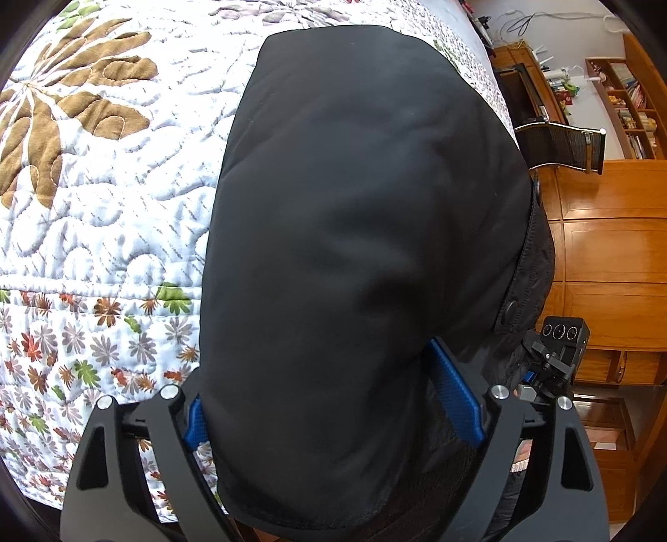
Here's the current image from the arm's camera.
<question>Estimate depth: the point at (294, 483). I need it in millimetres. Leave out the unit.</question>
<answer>68</answer>
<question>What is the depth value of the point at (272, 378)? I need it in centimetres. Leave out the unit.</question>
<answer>7.3</answer>
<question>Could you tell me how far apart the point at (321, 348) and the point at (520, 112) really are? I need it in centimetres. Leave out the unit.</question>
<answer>182.9</answer>
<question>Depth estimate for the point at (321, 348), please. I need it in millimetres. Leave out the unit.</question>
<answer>75</answer>
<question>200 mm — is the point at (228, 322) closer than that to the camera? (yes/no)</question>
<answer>yes</answer>
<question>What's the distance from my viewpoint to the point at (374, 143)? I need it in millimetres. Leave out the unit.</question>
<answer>79</answer>
